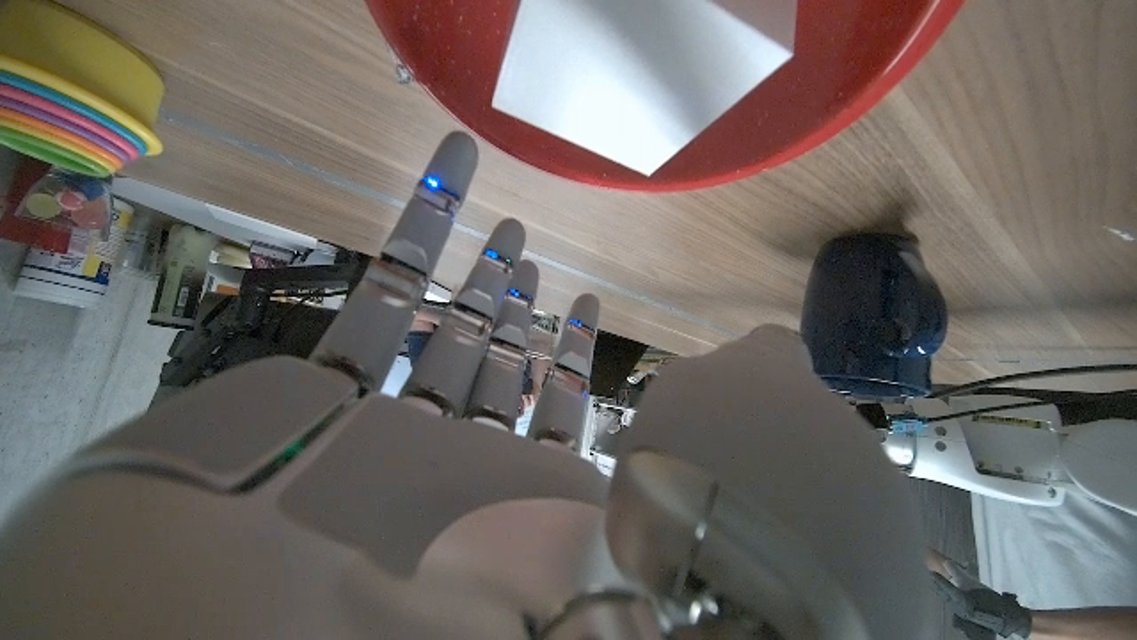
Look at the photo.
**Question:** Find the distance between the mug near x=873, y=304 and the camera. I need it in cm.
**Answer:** 26.7 cm

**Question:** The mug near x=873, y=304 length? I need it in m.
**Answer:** 0.119 m

